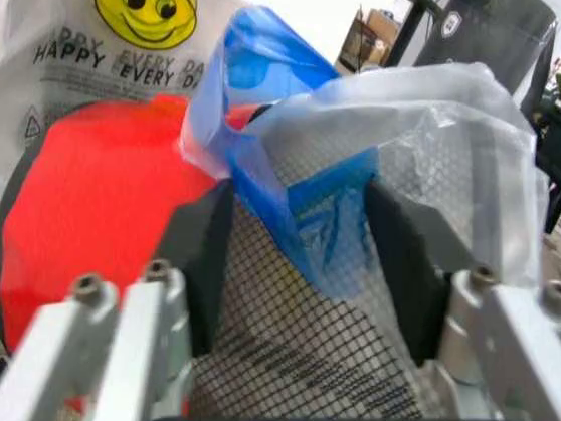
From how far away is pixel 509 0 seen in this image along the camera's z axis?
0.661m

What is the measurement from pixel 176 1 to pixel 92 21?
0.085 metres

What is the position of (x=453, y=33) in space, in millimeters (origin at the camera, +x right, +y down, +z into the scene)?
(374, -287, 708)

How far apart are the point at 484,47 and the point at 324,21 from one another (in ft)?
1.126

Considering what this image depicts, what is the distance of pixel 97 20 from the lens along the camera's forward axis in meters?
0.312

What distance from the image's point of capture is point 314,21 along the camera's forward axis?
605 mm

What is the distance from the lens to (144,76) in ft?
1.206

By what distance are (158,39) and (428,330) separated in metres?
0.356

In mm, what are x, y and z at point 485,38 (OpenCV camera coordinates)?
(424, -267, 681)

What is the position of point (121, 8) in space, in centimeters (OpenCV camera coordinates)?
(-15.9, -15.1, 31.7)

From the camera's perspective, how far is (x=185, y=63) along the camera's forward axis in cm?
39.4

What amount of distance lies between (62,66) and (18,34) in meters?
0.073

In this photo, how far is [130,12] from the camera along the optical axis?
323mm

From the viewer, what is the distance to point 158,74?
0.377 metres

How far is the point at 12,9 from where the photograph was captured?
0.739ft

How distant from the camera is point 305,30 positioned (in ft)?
1.960
